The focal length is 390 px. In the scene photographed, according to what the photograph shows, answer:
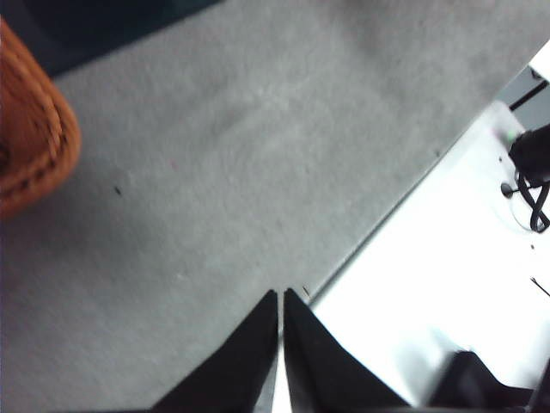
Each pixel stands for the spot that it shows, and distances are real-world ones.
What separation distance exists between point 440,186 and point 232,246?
238 mm

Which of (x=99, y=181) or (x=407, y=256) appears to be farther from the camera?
(x=407, y=256)

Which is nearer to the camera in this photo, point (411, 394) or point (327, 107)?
point (411, 394)

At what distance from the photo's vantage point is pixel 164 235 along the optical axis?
27.7 centimetres

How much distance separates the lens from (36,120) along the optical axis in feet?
0.690

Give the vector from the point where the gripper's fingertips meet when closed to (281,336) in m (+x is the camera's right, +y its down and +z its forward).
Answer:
(-0.001, 0.065, 0.163)

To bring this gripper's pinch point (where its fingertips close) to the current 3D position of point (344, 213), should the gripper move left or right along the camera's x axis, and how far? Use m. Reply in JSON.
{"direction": "right", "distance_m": 0.055}

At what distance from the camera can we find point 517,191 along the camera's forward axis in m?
0.459

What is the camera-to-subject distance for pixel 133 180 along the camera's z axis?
0.277m

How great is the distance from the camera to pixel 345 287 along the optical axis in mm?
329

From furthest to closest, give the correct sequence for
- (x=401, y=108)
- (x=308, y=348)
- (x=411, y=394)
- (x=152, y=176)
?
1. (x=401, y=108)
2. (x=411, y=394)
3. (x=152, y=176)
4. (x=308, y=348)

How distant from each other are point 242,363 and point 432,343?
320mm

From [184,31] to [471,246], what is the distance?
34.2 cm

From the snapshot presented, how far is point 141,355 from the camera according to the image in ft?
0.827

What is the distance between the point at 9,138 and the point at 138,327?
0.455 feet

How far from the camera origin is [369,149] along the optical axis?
15.00 inches

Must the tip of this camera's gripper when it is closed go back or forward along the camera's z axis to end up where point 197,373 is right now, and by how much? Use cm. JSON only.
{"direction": "back", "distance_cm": 4.6}

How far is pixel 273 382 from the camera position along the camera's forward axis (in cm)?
11.4

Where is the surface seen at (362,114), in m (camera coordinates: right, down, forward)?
(0.080, -0.092, 0.389)

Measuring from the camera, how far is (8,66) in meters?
0.206

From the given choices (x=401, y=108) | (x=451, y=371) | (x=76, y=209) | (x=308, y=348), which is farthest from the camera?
(x=401, y=108)

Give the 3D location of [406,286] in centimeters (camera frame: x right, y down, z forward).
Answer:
(11.3, 7.3, 35.6)

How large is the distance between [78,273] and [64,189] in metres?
0.056

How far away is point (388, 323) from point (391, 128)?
19.2 cm

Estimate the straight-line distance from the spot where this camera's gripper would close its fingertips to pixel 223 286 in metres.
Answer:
0.171

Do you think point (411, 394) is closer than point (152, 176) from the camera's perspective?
No

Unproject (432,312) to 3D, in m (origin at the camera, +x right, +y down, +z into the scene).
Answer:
(0.139, 0.097, 0.361)
